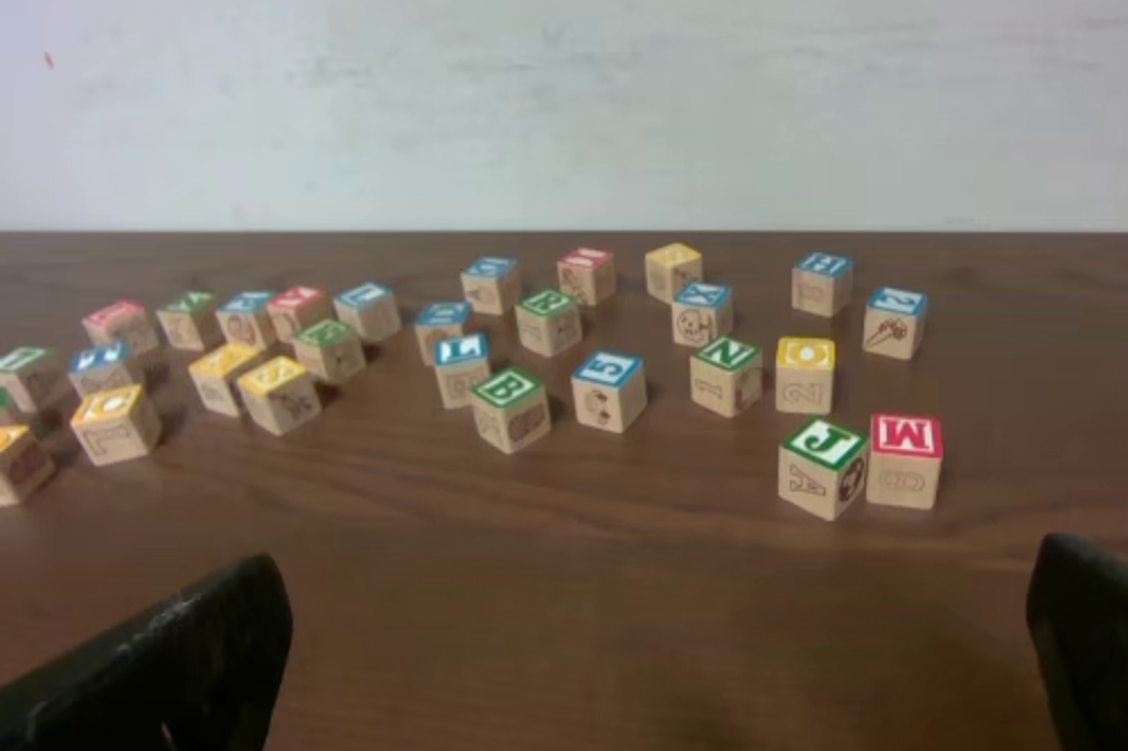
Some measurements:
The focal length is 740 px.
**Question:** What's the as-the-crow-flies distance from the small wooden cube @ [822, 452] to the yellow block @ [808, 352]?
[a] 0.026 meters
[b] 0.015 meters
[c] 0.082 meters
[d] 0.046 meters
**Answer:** [c] 0.082 meters

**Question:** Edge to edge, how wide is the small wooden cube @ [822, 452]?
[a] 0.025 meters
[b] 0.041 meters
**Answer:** [b] 0.041 meters

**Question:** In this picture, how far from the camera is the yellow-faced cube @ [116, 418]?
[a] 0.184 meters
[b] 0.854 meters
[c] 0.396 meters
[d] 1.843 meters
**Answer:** [c] 0.396 meters

